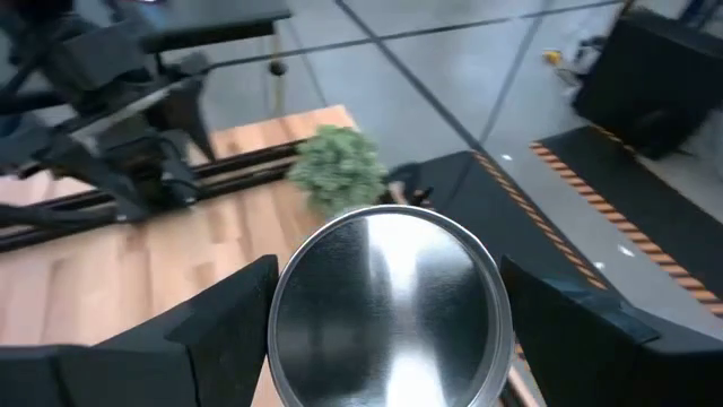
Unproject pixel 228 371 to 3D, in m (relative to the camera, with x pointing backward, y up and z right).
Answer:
(-0.073, -0.033, -0.026)

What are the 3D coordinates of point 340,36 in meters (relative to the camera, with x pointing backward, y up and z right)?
(-2.814, 1.310, -0.138)

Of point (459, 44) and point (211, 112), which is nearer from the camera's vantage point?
point (211, 112)

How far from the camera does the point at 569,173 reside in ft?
6.32

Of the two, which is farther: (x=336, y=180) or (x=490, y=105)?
(x=490, y=105)

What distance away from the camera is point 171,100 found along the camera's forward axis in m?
0.35

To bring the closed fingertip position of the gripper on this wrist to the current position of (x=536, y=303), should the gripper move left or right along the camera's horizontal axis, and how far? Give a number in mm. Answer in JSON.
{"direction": "right", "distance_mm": 32}

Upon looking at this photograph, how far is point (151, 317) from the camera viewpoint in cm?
50.7

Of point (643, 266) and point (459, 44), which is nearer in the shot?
point (643, 266)

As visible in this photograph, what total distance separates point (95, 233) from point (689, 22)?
2.99 m

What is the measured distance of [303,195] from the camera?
66.3cm

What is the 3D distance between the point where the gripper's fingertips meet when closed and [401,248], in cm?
0.7

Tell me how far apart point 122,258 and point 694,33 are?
8.118 feet

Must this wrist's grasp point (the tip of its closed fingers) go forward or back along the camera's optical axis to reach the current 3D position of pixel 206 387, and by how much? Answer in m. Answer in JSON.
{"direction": "back", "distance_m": 0.045}

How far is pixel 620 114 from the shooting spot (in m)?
2.02

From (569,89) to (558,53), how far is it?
478mm

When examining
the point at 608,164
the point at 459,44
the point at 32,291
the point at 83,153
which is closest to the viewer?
the point at 83,153

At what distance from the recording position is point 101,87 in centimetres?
28.7

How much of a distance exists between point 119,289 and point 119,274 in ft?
0.09

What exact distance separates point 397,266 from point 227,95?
89.61 inches

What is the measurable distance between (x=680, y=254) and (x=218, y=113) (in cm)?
237.4

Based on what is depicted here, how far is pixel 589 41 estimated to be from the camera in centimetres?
262.0

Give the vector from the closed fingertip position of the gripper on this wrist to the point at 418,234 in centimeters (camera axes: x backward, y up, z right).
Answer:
(-0.3, 1.0, 0.8)

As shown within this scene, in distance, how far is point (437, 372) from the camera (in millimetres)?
106

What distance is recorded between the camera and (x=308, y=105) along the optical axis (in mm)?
2222

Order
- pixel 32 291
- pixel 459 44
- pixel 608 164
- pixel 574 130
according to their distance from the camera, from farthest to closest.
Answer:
pixel 459 44 → pixel 574 130 → pixel 608 164 → pixel 32 291

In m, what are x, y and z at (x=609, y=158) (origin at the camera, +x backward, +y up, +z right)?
(-2.006, 0.263, 1.392)
